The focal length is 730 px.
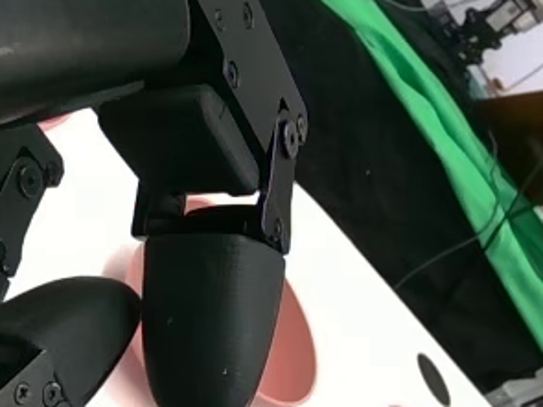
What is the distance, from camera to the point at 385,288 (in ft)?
2.44

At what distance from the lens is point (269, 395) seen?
1.280ft

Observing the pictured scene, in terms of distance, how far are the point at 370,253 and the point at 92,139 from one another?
64.6 cm

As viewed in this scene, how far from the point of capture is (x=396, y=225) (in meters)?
1.01

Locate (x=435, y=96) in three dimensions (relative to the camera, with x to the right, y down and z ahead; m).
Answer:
(0.232, -0.152, 1.082)

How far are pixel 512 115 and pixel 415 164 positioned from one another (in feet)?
1.26

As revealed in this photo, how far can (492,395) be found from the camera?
1151 millimetres

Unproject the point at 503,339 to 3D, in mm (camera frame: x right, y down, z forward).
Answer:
(341, 203, 1102)

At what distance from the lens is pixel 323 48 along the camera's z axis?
90.1cm

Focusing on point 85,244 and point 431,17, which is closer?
point 85,244

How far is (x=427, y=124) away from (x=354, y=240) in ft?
0.60

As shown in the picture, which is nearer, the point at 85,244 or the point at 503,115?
the point at 85,244

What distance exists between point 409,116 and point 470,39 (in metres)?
0.54

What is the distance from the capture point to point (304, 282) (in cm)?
58.3

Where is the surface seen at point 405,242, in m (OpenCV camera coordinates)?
(0.182, 0.054, 1.020)

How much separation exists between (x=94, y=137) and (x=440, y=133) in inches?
24.79

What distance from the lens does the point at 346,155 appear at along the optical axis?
3.139 ft

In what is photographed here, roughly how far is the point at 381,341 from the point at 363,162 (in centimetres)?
35.7

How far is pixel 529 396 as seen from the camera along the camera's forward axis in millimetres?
1150

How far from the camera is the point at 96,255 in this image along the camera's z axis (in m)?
0.38
